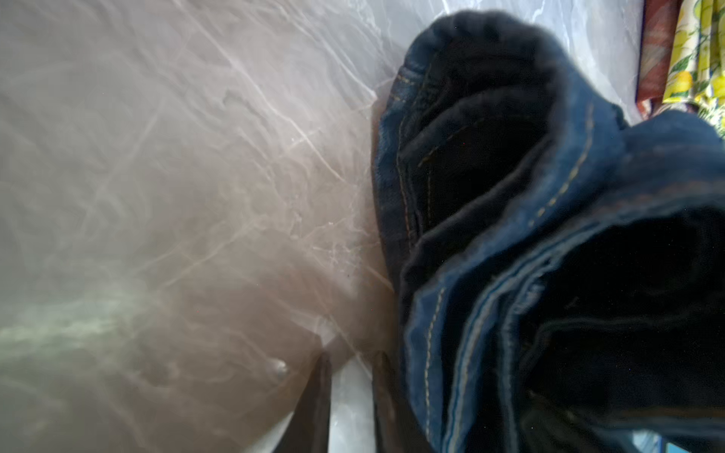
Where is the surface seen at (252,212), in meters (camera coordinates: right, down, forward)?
(-0.033, -0.003, 0.082)

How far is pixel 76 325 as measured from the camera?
62 millimetres

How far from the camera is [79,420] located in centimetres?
6.2

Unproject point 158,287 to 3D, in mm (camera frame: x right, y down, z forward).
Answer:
(-54, 17, 70)

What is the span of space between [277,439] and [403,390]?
0.169 ft

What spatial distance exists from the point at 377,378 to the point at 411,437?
37mm

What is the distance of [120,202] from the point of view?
65 mm

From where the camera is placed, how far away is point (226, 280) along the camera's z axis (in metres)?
0.079

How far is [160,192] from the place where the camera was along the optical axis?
69mm

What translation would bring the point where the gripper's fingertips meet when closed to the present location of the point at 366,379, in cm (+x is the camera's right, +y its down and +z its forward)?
(0.6, 1.2, 1.5)

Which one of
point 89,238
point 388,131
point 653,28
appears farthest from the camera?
point 653,28

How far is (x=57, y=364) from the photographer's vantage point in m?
0.060

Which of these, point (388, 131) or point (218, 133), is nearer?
point (218, 133)

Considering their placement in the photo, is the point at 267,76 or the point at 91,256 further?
the point at 267,76

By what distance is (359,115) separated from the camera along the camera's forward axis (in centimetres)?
10.2

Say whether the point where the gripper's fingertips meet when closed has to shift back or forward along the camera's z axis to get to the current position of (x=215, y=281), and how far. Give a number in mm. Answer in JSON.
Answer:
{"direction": "back", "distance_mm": 17}

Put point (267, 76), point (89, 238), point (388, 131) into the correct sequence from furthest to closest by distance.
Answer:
point (388, 131) → point (267, 76) → point (89, 238)

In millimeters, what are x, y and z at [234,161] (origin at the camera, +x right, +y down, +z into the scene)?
(-37, -18, 79)

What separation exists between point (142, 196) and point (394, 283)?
9.3cm

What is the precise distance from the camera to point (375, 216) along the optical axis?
108 mm

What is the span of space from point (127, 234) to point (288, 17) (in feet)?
0.262

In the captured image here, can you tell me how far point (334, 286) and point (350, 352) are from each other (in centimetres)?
2.8

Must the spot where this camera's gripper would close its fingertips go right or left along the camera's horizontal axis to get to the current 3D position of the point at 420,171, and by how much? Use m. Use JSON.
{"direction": "right", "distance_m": 0.028}

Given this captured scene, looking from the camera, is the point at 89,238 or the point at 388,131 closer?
the point at 89,238

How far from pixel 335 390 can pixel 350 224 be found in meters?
0.062

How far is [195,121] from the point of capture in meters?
0.073

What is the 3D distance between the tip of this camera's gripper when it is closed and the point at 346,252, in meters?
0.040
